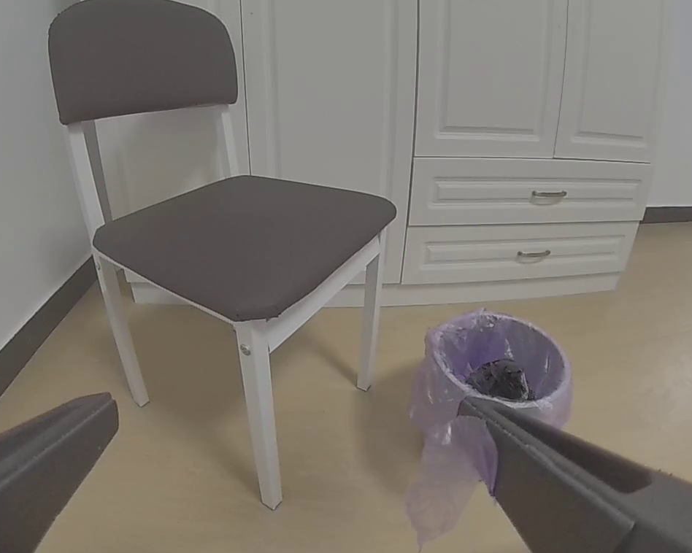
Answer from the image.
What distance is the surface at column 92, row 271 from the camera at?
110.9 centimetres
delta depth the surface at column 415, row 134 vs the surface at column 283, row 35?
15.3 centimetres
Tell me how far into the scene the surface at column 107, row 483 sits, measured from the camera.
57.4 centimetres
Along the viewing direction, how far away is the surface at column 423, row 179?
92.8 centimetres
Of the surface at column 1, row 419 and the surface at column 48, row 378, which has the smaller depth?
the surface at column 1, row 419
